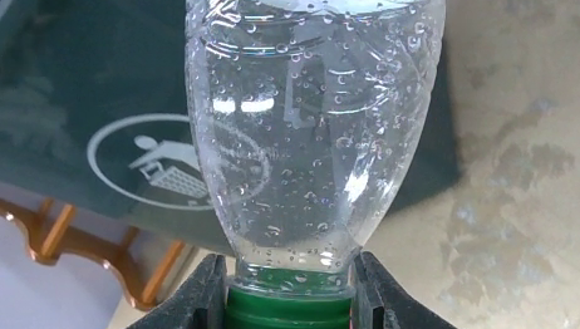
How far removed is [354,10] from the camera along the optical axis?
0.356ft

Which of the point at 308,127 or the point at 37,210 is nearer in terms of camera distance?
the point at 308,127

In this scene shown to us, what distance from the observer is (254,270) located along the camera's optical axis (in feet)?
0.395

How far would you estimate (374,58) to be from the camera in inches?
4.35

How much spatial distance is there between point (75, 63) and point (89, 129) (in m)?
0.065

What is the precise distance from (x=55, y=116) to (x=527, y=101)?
35.3 centimetres

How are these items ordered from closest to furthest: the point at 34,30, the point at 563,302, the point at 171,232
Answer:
the point at 34,30 → the point at 563,302 → the point at 171,232

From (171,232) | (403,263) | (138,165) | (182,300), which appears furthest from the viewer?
(171,232)

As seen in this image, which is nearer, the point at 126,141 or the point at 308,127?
the point at 308,127

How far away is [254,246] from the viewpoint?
0.119 meters

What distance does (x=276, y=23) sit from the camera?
108 mm

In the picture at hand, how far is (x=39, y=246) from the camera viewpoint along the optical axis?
69.1 centimetres

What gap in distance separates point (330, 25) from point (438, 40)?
2.8 centimetres

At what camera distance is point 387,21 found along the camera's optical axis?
11.0 centimetres

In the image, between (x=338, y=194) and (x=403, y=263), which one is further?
(x=403, y=263)

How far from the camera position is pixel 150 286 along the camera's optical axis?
2.353 feet

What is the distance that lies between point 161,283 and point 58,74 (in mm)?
450

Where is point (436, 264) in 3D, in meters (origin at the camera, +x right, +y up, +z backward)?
(0.118, -0.081, -0.433)

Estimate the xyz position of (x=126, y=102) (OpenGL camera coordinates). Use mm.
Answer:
(-103, 38, -344)

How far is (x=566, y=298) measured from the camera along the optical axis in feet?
1.134

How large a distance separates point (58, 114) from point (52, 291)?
0.565 m

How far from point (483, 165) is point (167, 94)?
259 mm

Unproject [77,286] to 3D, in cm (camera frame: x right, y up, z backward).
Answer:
(-33.5, -19.3, -84.3)
